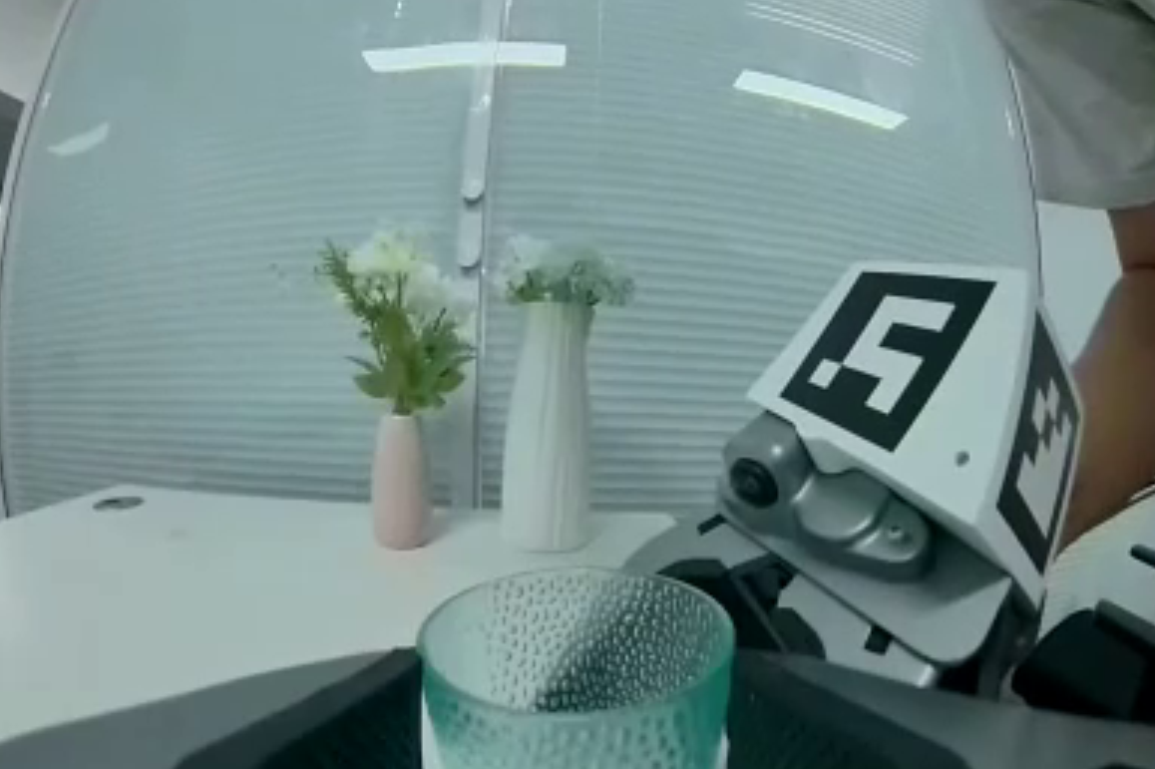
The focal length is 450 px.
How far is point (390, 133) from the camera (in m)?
0.556
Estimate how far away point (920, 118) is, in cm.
60.3
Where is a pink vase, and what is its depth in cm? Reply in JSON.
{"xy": [402, 486], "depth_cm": 40.6}
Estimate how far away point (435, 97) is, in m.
0.552
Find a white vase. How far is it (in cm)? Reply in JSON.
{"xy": [549, 432], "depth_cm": 42.0}
